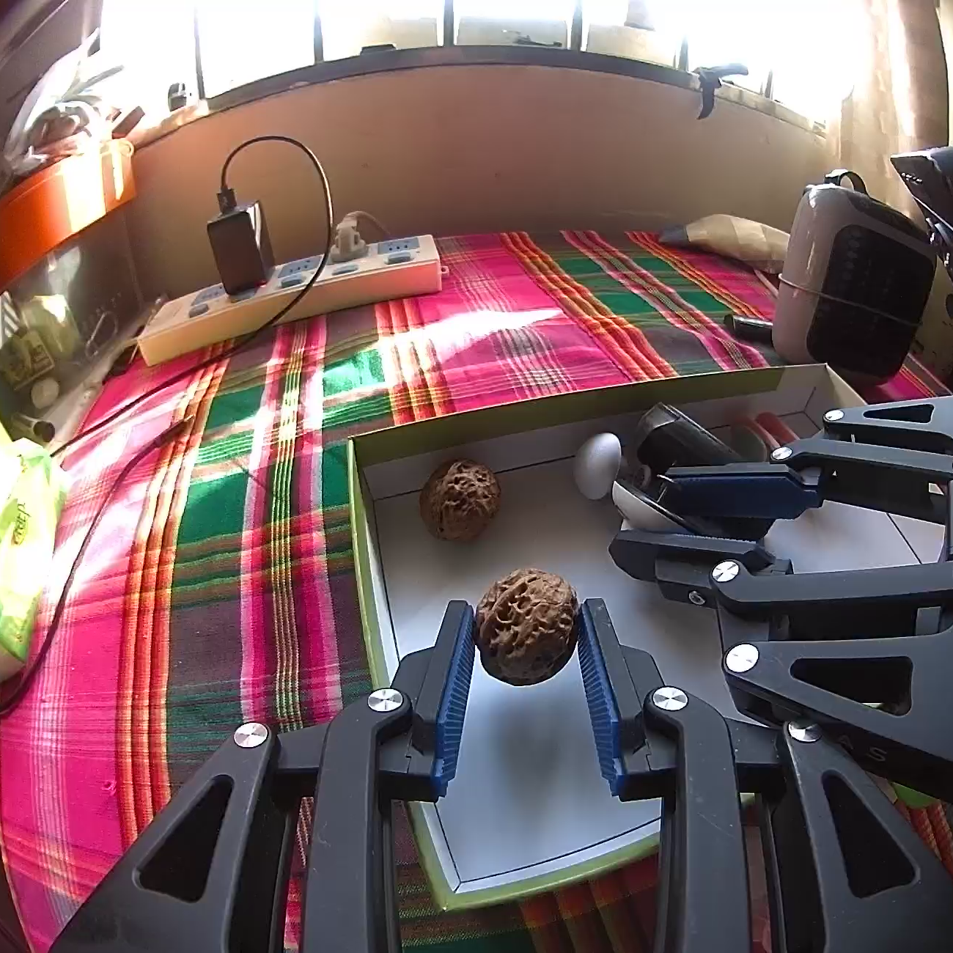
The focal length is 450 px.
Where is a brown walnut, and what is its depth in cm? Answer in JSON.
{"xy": [525, 636], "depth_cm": 10.4}
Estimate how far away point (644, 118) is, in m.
0.371
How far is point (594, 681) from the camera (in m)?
0.090
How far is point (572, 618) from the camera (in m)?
0.112
